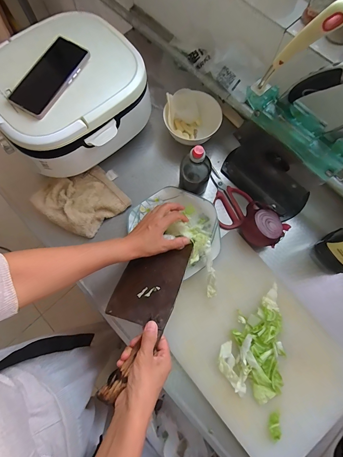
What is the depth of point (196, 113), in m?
0.59
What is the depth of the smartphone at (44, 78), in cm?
48.7
